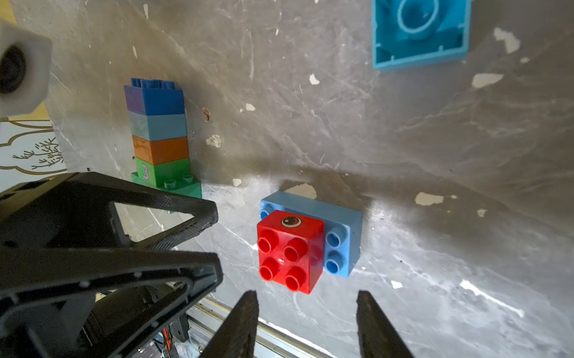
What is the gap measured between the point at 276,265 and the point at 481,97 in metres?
0.121

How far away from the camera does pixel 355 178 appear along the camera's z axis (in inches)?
5.14

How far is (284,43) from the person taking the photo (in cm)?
13.6

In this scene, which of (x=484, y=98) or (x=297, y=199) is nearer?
(x=484, y=98)

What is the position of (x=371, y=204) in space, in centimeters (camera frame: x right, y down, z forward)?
(4.9, 1.3, 12.8)

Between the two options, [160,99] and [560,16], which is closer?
[560,16]

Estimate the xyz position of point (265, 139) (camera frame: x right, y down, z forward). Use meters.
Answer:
(-0.014, -0.026, 0.162)

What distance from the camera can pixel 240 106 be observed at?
0.554 ft

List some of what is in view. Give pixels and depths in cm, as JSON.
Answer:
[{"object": "long blue brick", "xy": [342, 236], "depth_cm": 12.0}, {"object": "red lego brick", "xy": [290, 251], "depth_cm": 11.8}, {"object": "light blue brick", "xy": [421, 19], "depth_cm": 8.1}]

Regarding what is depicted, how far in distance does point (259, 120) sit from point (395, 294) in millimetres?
136

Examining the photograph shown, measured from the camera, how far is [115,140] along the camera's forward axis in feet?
1.013

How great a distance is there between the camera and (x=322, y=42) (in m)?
0.123

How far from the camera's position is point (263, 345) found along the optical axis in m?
0.223

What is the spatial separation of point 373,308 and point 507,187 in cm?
7.6

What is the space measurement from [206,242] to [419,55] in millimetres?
234

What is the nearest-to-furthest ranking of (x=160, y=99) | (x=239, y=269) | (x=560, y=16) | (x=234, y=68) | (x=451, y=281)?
(x=560, y=16) < (x=451, y=281) < (x=234, y=68) < (x=160, y=99) < (x=239, y=269)

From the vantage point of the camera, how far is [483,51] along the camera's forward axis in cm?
8.6

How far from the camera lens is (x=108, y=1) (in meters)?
0.237
